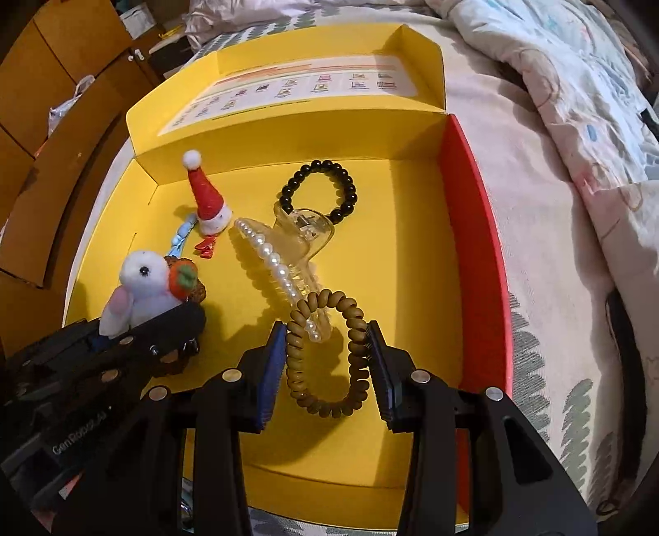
How much distance separates the camera from the Santa-hat clip at (208, 198)?
17.2 centimetres

depth of the box floor at (412, 256)
16.3 centimetres

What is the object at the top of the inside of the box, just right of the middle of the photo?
It is a loop of shiny black beads, like a bracelet or hair tie.

From the box floor at (412, 256), how far is point (312, 144)?
12.4 centimetres

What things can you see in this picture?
There is a yellow box holding a black beaded band, a brown coil band, a clear claw clip with pearls, a Santa-hat ornament and a small white plush animal, with black gripper parts in front and bedding around it.

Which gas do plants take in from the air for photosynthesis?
Carbon dioxide

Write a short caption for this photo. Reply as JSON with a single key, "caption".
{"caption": "A black gripper reaching into an open yellow box of small accessories on a bed"}

